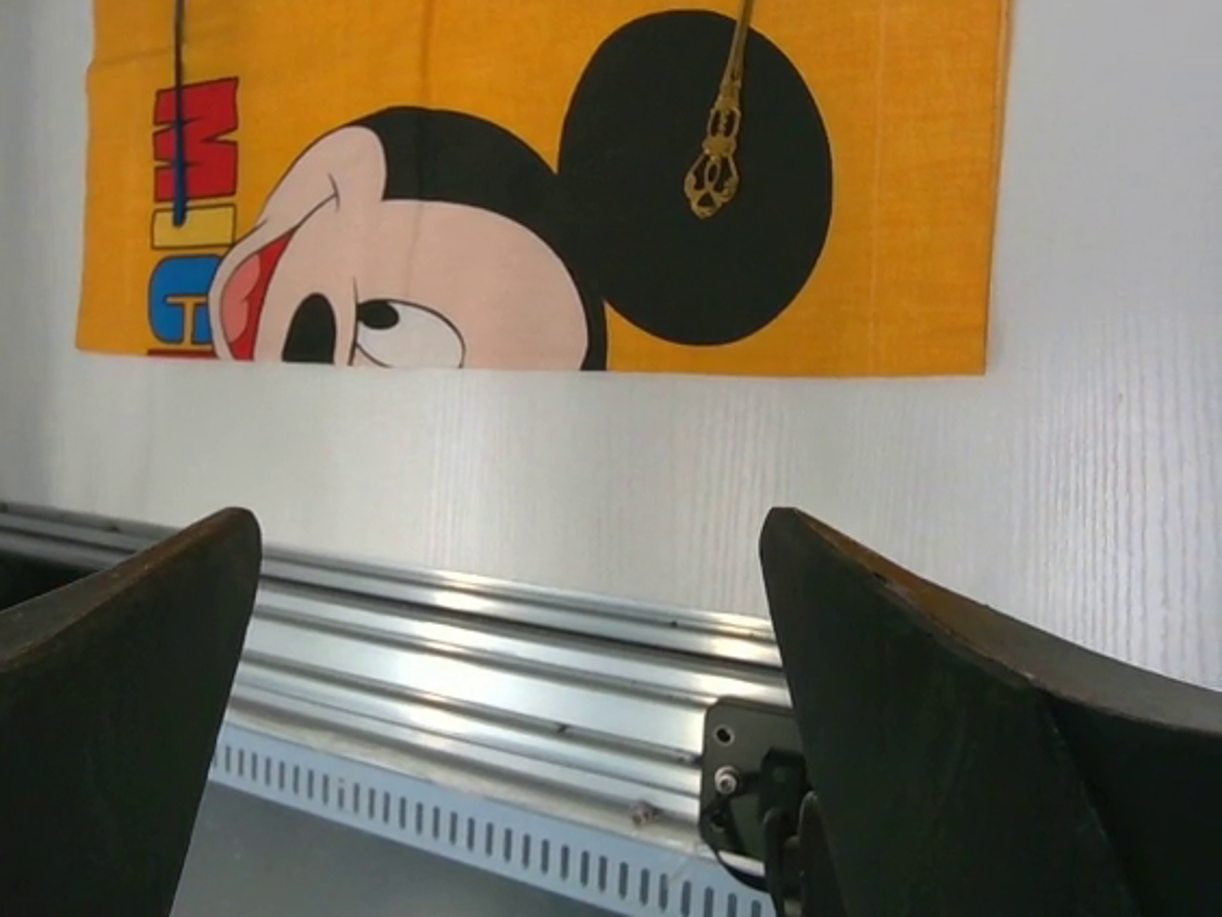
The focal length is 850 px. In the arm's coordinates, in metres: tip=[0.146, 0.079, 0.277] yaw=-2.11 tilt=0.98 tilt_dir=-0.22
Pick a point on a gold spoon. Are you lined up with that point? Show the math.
Gold spoon: at (713, 178)
Going straight down, the gripper lands at: (765, 468)
Gap right in the image ≈ -0.022 m
Gap up in the image ≈ 0.137 m
Image right, in the arm's axes = (cos(yaw), sin(yaw)) = (cos(-2.11), sin(-2.11)) = (-0.513, -0.858)
Image up, in the arm's axes = (-sin(yaw), cos(yaw)) = (0.858, -0.513)
Move = gap right × image right + gap up × image up = -0.022 × (-0.513, -0.858) + 0.137 × (0.858, -0.513) = (0.129, -0.051) m
New position = tip + move = (0.146, 0.079) + (0.129, -0.051) = (0.275, 0.028) m
Distance to move = √(0.129² + (-0.051)²) = 0.139 m
Lined up (within 0.02 m)? 0.139 ≥ 0.02, so no
